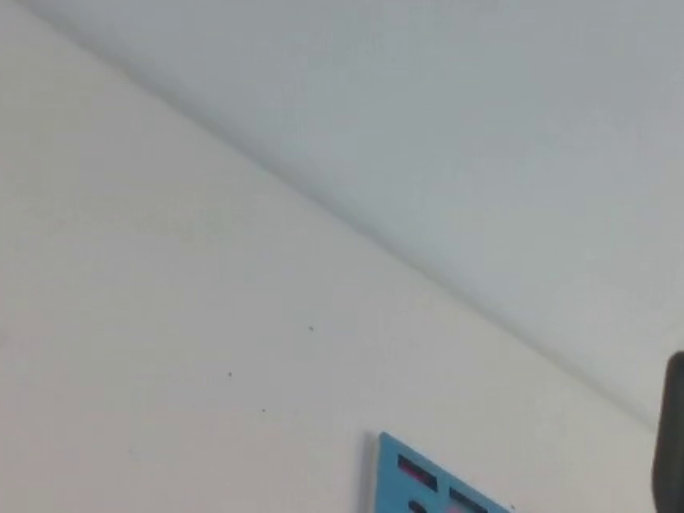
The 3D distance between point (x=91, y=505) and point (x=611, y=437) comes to 0.482m.
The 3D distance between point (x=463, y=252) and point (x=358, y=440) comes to 0.313m.
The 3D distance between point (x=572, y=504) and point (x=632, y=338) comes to 0.253m.
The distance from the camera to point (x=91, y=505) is 0.337m.
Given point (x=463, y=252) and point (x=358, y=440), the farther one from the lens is point (x=463, y=252).
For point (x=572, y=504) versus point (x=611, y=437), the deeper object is point (x=611, y=437).
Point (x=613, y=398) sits 0.810m from the camera.
